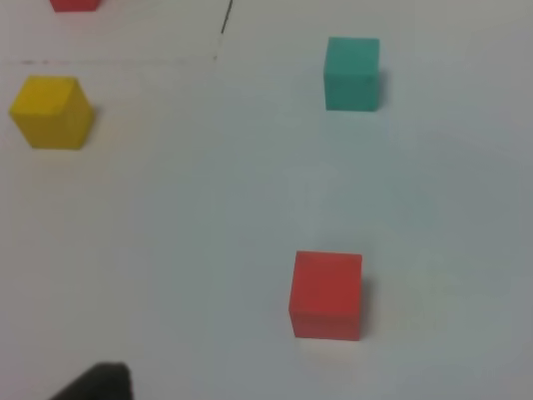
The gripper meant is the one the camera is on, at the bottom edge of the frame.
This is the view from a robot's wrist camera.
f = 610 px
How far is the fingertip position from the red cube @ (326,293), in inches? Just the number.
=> 9.2
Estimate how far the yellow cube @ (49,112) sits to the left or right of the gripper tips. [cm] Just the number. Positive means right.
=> -19.0
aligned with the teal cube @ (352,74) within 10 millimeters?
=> No
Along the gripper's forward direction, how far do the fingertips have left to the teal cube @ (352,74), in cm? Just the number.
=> 36.9
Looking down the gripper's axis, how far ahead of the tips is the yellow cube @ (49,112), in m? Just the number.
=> 0.354
